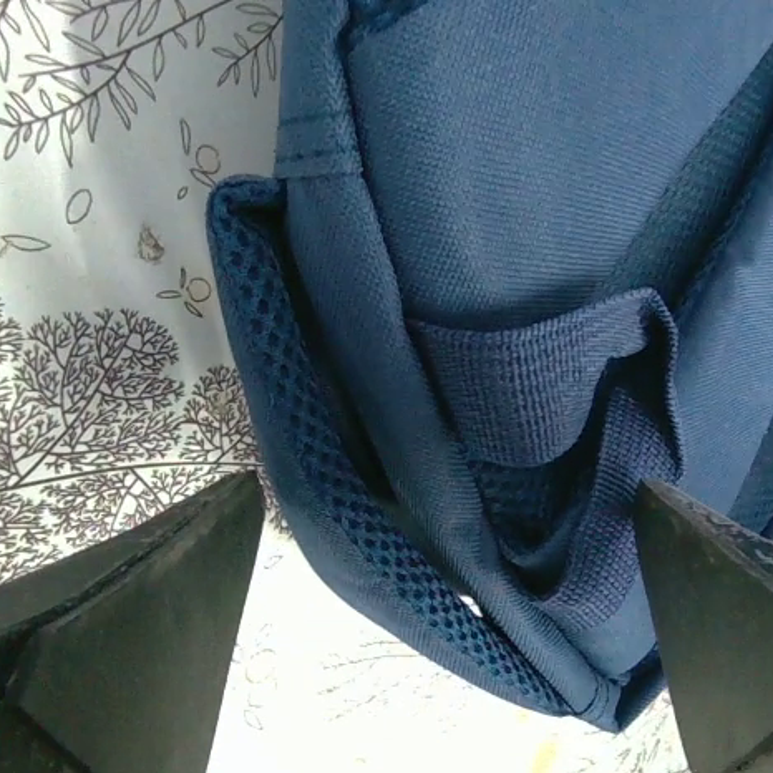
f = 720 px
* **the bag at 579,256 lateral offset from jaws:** 1.0 inches right
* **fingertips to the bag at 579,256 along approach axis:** 0.9 inches
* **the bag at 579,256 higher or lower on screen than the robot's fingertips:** higher
